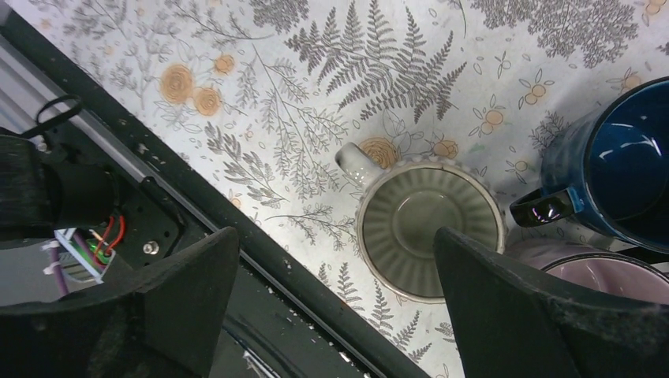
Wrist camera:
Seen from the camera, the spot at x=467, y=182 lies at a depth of 21 centimeters.
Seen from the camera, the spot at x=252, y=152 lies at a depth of 32 centimeters.
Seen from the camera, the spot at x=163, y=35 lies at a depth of 34 centimeters.
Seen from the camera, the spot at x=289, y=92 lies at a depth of 31 centimeters.
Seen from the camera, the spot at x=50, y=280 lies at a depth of 38 centimeters.
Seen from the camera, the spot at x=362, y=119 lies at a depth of 29 centimeters.
